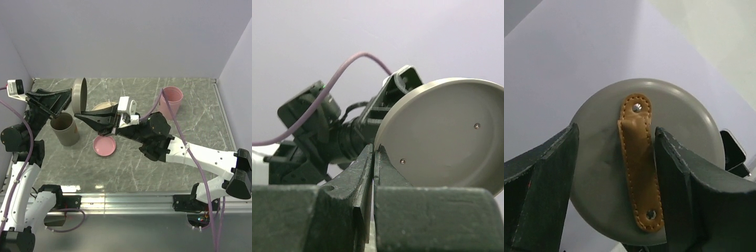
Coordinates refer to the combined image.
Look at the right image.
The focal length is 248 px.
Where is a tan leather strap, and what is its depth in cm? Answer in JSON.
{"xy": [639, 160], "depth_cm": 14.0}
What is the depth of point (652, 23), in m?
0.945
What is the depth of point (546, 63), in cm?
91.9
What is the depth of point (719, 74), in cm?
94.8
